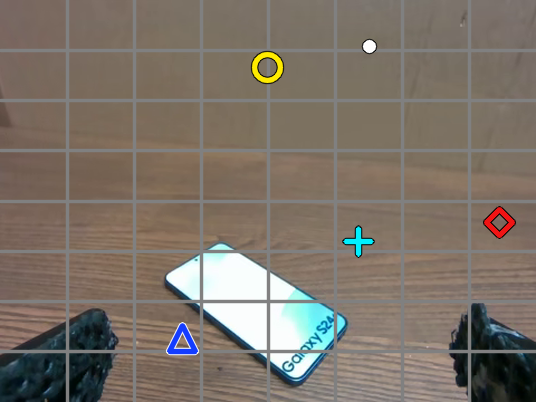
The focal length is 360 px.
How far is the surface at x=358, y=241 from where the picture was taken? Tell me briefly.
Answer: About 16.2 inches.
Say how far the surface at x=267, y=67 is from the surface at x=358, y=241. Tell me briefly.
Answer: That's roughly 12.4 inches.
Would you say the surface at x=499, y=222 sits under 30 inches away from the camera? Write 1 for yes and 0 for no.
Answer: 1
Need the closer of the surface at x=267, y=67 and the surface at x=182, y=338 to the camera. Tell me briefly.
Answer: Should be the surface at x=182, y=338.
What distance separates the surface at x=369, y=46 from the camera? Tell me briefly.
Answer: Around 21.0 inches.
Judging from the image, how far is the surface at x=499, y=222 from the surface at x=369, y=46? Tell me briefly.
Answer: My estimate is 12.3 inches.
